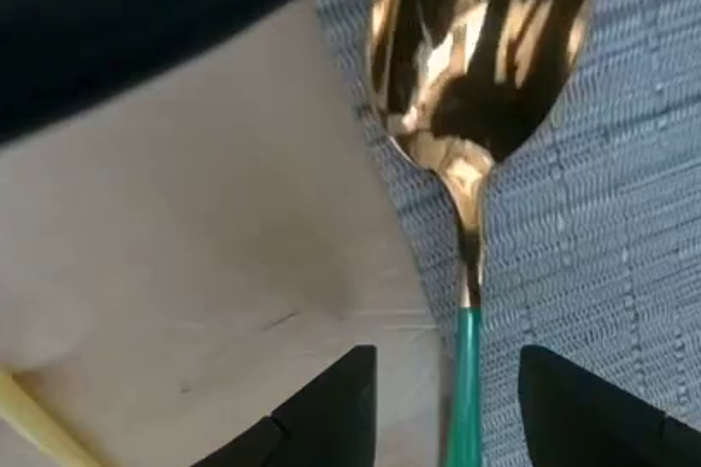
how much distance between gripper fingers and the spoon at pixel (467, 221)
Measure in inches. The fingertips are 1.2 in from the spoon at pixel (467, 221).
